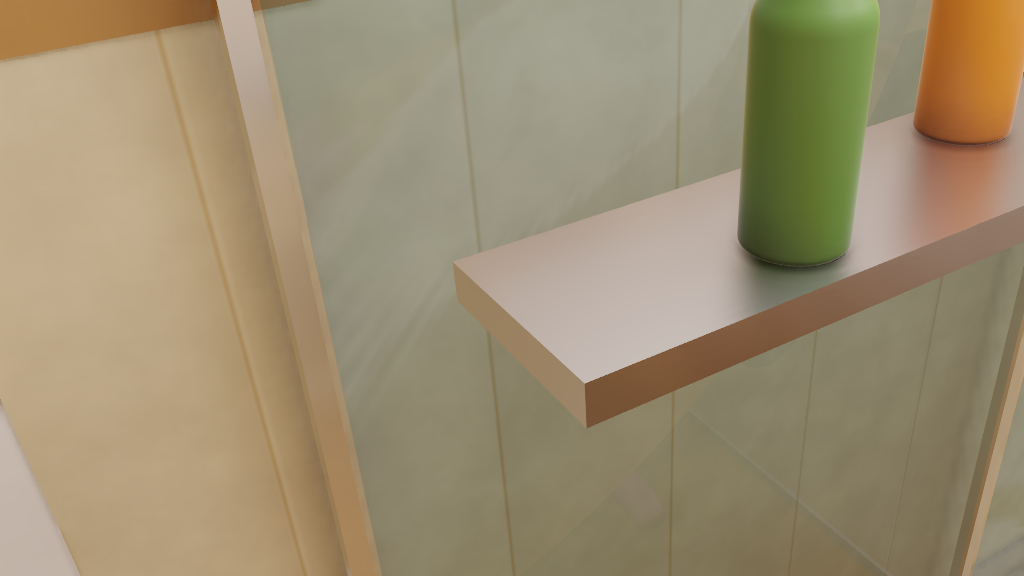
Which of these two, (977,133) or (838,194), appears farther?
(977,133)

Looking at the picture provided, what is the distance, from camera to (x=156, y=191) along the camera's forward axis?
75.6cm

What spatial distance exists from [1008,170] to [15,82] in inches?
28.43

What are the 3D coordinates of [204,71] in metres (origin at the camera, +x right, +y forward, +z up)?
(-0.246, 0.734, 0.173)

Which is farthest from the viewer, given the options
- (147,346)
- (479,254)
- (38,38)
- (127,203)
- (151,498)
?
(151,498)

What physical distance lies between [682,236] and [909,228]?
0.145 m

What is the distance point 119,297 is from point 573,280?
427 mm

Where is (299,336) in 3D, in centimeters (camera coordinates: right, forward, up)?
(-18.8, 81.0, -4.3)

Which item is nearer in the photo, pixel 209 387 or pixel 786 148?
pixel 786 148

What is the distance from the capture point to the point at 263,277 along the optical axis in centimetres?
83.5

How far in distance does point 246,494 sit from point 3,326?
294mm

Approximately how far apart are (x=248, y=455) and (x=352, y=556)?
154 millimetres

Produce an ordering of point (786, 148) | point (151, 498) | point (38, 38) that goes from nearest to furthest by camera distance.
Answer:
point (786, 148) → point (38, 38) → point (151, 498)

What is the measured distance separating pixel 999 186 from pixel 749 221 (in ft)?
0.675

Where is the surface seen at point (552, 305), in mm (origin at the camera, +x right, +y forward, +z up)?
(24, 545, -10)

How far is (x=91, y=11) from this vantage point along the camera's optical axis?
676 millimetres

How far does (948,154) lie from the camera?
685mm

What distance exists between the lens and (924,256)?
57.7 cm

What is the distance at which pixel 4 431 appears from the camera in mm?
781

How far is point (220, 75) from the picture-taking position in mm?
742

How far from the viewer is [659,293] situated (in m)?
0.547

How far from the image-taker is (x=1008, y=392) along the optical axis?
1.501 metres

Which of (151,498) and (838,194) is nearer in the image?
(838,194)
